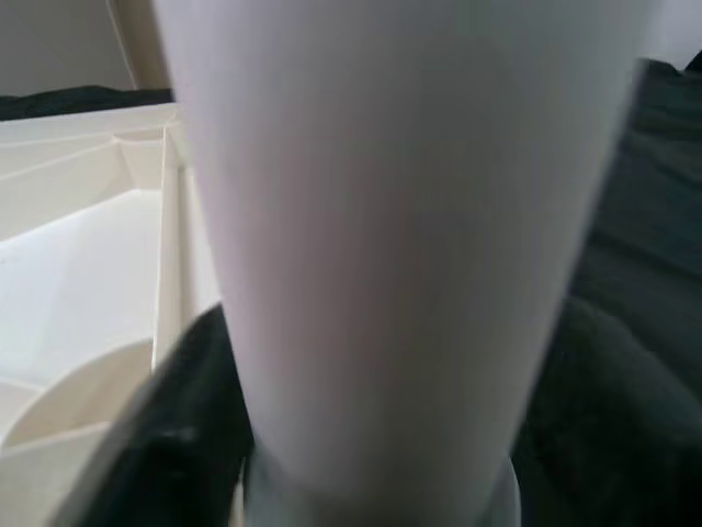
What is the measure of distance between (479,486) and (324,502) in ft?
0.073

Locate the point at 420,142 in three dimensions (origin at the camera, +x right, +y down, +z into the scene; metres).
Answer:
(0.006, -0.010, 0.040)

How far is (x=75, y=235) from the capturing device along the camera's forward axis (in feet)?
0.812

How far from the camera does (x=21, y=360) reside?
0.548 feet

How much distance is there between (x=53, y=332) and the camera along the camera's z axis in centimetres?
17.8

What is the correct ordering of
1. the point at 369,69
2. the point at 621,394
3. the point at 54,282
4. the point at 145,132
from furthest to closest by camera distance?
the point at 145,132 → the point at 54,282 → the point at 621,394 → the point at 369,69

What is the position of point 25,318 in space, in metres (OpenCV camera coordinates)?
(-0.136, 0.025, 0.187)

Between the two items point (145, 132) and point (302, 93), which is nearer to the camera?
point (302, 93)

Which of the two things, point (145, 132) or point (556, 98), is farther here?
point (145, 132)

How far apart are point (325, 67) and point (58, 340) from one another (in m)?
0.183

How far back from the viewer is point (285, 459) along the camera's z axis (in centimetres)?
6.0

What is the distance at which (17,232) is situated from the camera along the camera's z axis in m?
0.253

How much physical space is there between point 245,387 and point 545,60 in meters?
0.052

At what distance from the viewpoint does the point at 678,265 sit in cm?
20.0

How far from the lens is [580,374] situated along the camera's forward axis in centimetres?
6.4

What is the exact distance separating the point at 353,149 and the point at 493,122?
13 mm

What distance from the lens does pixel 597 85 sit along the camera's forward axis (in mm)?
42

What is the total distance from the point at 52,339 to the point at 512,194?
0.191 m

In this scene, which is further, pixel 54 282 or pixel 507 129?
pixel 54 282

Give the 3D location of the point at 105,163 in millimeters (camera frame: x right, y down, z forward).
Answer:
(-157, -62, 285)

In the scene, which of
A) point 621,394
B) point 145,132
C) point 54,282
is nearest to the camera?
point 621,394

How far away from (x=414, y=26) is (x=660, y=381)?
2.22 inches

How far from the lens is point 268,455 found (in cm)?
6.2
